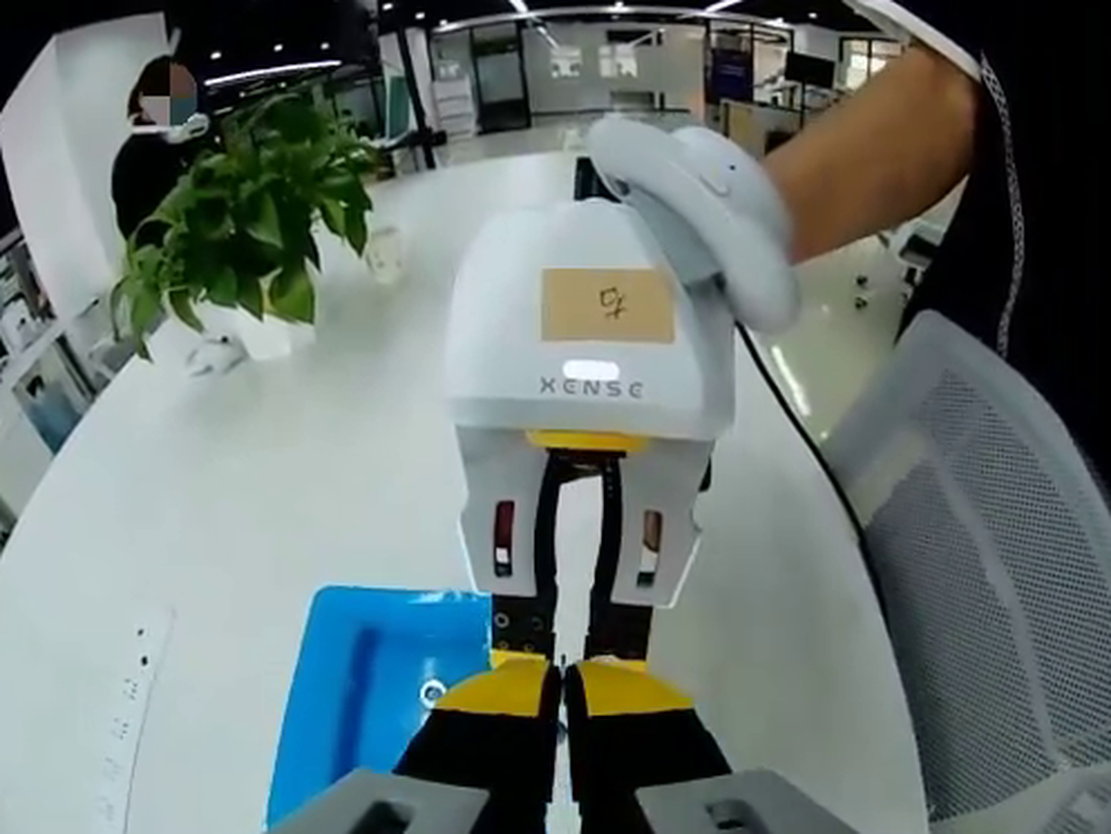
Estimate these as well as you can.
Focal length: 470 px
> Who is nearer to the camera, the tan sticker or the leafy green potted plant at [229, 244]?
The closer one is the tan sticker.
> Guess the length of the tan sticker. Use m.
0.025 metres, roughly.
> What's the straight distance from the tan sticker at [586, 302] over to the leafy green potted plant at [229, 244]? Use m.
Best guess: 0.532 metres.
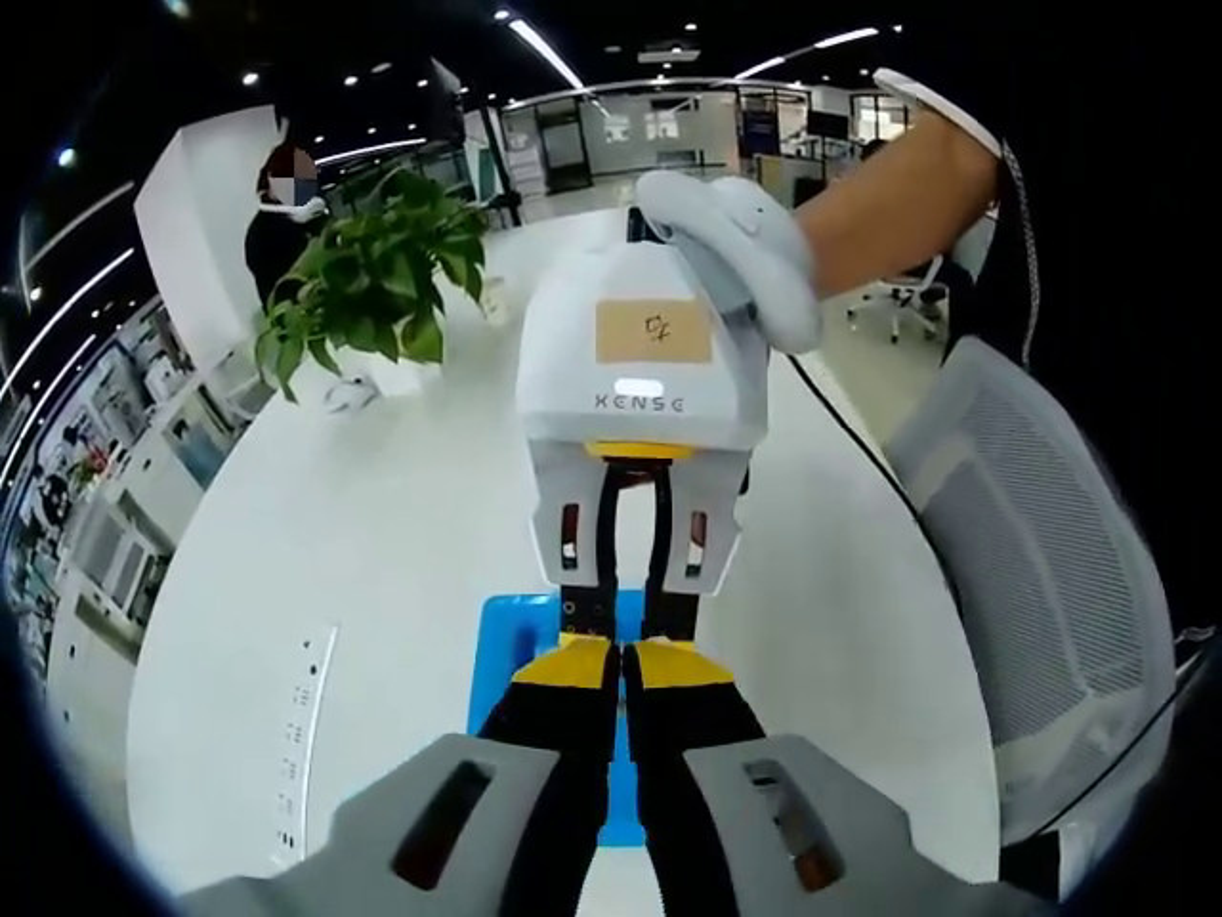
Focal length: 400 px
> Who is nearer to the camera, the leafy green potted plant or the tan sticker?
The closer one is the tan sticker.
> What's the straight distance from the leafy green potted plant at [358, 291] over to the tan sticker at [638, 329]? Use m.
Best guess: 0.483 metres.
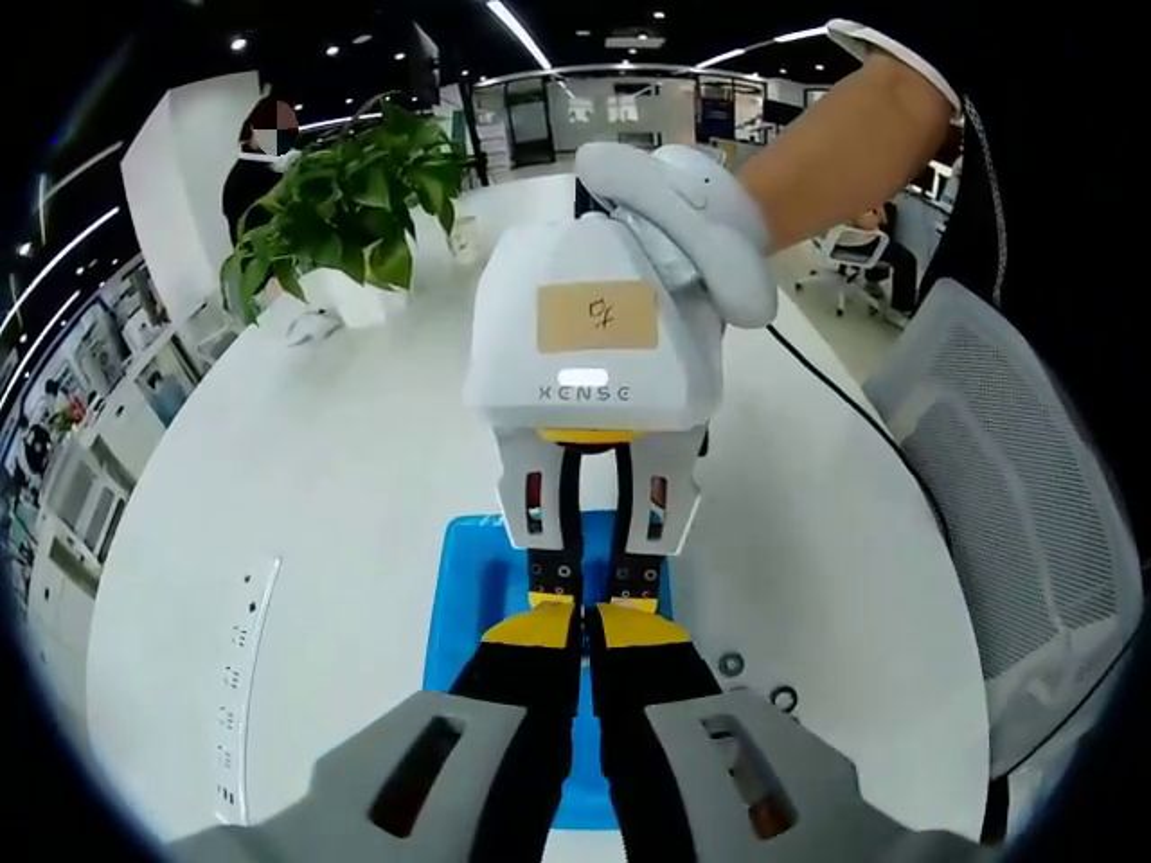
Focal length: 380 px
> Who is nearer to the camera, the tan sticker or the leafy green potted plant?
The closer one is the tan sticker.
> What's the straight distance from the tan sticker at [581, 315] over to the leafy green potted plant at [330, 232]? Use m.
Best guess: 0.456 metres.
